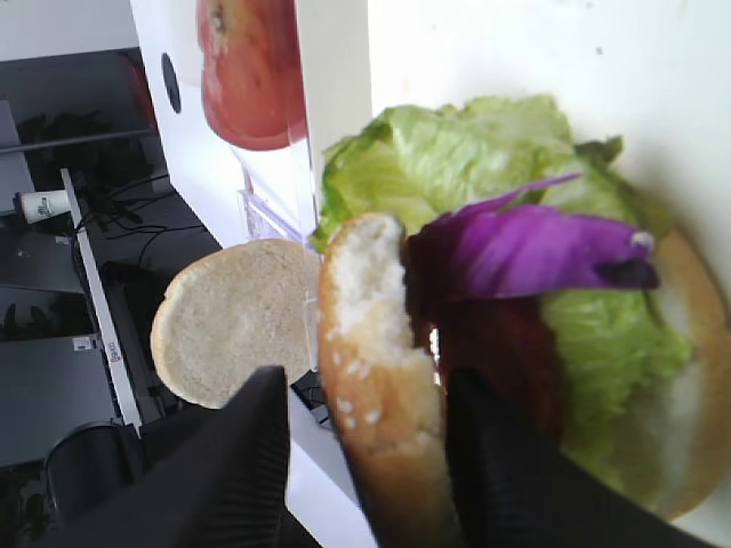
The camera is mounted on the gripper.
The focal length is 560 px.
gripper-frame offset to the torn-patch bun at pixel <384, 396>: right: 0 cm, up: 2 cm and back: 3 cm
